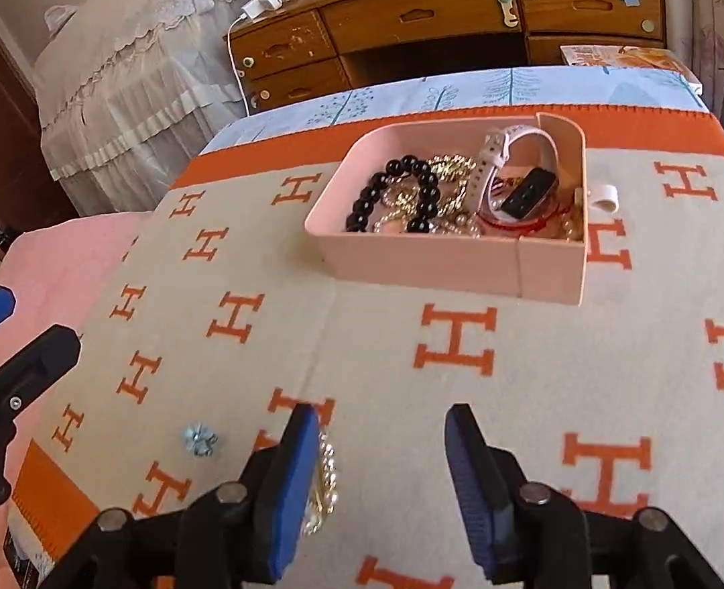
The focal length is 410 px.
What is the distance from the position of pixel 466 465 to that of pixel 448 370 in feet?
0.440

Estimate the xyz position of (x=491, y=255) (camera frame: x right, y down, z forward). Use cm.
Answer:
(6.9, -2.1, 21.1)

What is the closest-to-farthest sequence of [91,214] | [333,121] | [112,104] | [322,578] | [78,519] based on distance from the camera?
[322,578], [78,519], [333,121], [112,104], [91,214]

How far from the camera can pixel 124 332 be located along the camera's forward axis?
35.8 cm

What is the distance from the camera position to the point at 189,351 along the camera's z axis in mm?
304

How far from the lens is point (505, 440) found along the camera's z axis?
0.183m

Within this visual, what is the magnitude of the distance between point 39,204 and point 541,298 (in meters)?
3.303

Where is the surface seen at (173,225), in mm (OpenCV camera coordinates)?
(-226, -84, 449)

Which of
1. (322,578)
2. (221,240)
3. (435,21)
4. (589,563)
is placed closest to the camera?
(589,563)

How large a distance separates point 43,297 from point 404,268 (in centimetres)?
104.6

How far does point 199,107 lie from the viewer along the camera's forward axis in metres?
1.154

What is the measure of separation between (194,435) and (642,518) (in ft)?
0.797

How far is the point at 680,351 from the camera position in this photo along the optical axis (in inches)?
6.67

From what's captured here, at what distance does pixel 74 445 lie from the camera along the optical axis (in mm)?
293

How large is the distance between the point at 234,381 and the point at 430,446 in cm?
14.3

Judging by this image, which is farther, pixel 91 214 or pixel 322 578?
pixel 91 214

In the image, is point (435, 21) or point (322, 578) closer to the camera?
point (322, 578)

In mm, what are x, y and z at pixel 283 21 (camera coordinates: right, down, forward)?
(-223, -746, 925)

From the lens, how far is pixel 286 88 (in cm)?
111.4

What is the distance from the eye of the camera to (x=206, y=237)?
400mm

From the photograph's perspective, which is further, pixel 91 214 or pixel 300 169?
pixel 91 214

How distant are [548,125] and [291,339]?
23.7cm

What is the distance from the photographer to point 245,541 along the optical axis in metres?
0.067
